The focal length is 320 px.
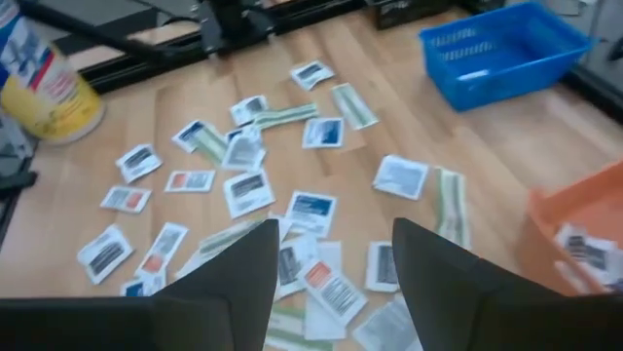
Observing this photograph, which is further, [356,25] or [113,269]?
[356,25]

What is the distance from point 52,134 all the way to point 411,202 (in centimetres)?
51.1

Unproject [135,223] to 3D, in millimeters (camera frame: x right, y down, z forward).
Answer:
(-204, 55, 370)

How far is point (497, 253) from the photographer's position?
0.917 feet

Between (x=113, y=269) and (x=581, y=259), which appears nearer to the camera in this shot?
(x=581, y=259)

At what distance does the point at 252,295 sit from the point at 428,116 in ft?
1.217

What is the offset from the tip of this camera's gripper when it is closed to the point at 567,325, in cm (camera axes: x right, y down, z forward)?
(2.5, 0.2, -6.6)

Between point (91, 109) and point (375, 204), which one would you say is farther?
point (91, 109)

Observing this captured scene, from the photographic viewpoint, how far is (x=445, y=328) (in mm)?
73

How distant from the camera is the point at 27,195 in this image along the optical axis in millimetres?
433

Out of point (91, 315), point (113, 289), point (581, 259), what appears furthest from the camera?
point (113, 289)

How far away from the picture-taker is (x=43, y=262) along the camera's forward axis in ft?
1.182

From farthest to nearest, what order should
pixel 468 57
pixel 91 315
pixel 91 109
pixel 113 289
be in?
1. pixel 91 109
2. pixel 468 57
3. pixel 113 289
4. pixel 91 315

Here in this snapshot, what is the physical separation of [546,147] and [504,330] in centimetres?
36.2

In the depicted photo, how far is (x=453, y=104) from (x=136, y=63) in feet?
1.727

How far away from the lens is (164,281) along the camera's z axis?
320 millimetres

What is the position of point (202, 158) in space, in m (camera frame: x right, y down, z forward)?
(-0.139, -0.024, 0.413)

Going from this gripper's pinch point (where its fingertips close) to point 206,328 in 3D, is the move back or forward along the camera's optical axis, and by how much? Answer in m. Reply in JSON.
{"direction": "back", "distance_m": 0.062}

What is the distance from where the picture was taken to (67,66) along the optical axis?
45.1cm

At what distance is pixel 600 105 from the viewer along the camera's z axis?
1.143ft

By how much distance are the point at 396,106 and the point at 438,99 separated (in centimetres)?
5.3

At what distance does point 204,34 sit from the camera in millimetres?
557

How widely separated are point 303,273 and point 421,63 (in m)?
0.339

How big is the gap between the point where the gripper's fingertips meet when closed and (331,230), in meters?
0.216

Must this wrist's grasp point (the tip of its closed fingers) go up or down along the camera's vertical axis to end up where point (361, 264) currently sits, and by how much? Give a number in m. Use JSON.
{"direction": "down", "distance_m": 0.064}

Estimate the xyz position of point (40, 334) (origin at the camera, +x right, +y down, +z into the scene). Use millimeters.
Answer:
(-30, 18, 35)

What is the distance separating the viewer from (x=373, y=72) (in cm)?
45.7
